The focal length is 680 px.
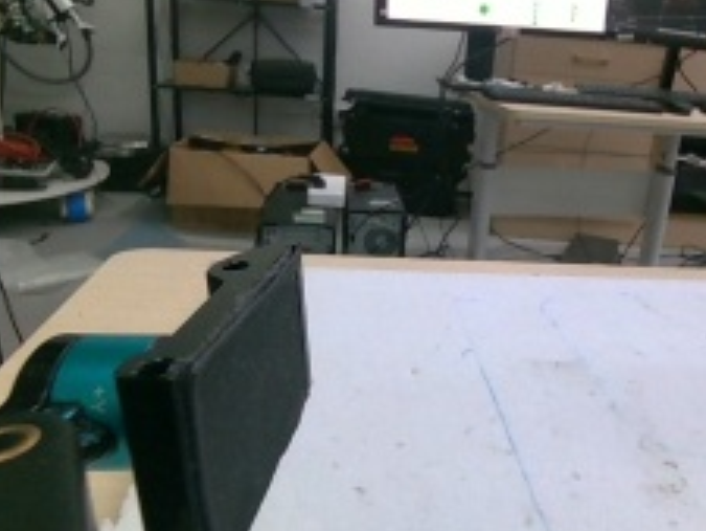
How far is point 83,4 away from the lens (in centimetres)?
288.3

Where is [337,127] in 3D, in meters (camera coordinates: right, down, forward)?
(-0.059, -0.629, 3.153)

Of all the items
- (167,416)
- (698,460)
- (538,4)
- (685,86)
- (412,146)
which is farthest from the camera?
(412,146)

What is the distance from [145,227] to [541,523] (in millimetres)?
2575

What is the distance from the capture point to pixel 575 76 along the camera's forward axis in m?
2.504

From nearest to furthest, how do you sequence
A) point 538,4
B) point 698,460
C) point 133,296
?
point 698,460 < point 133,296 < point 538,4

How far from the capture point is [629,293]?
424mm

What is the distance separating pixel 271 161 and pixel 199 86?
2.287 feet

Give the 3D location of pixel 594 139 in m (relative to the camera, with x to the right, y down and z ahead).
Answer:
(0.918, -0.479, 2.475)

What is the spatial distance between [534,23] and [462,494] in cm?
167.3

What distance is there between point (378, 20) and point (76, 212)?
153.7 cm

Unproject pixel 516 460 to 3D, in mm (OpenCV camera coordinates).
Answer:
(64, 76, 260)

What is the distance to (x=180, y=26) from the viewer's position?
324.1cm

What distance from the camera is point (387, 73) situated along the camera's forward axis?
3149 mm

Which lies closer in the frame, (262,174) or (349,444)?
(349,444)

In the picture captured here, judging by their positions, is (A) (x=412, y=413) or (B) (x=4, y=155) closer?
(A) (x=412, y=413)

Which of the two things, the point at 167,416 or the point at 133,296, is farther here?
the point at 133,296

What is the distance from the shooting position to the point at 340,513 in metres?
0.236

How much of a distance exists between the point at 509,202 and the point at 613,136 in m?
0.839

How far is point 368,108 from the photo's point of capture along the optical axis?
277.7 centimetres

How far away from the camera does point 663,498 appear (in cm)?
23.7

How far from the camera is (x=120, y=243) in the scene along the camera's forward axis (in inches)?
97.49

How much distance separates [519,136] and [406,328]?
7.647ft
